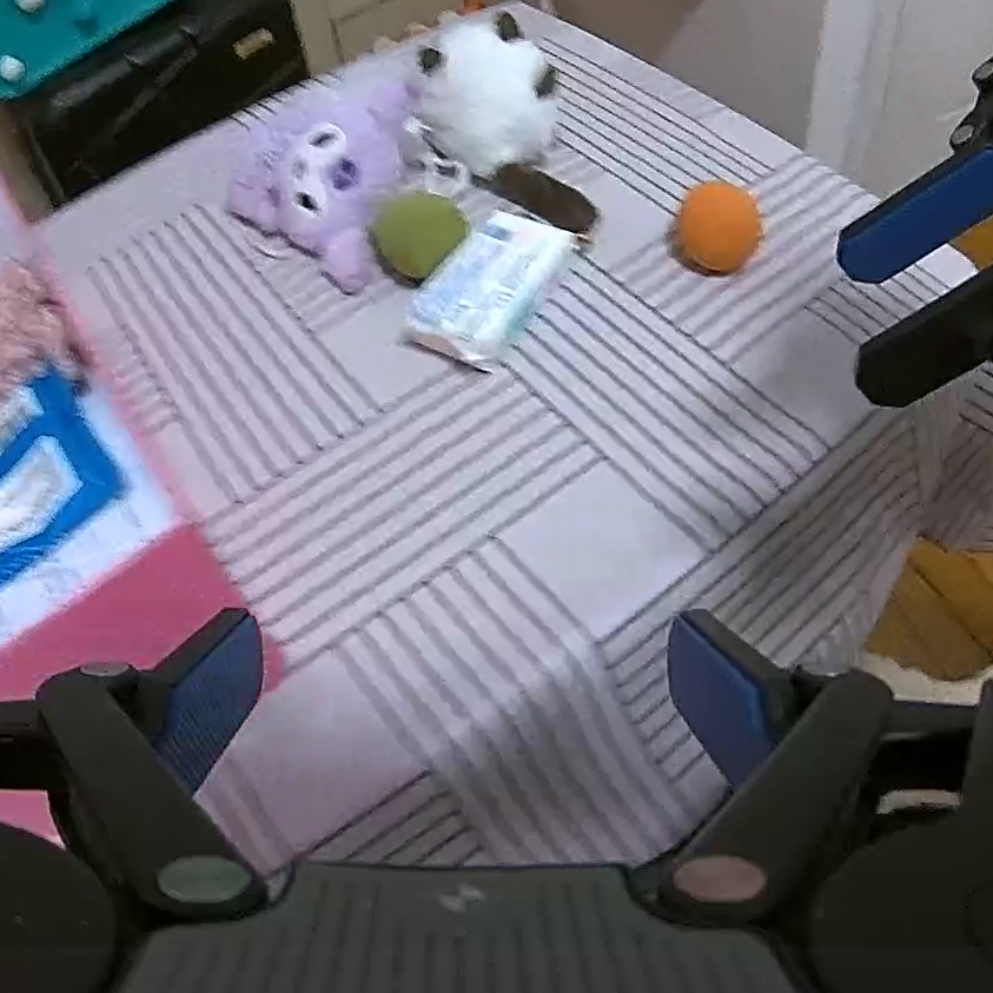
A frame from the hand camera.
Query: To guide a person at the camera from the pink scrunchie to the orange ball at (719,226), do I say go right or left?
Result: right
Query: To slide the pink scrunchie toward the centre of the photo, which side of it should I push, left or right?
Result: left
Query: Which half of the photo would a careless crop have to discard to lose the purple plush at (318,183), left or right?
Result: left
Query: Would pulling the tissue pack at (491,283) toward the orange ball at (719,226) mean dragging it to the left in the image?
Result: no
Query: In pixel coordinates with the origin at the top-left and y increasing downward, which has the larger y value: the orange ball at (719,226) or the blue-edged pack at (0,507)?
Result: the blue-edged pack
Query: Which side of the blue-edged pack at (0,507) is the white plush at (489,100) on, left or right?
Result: right
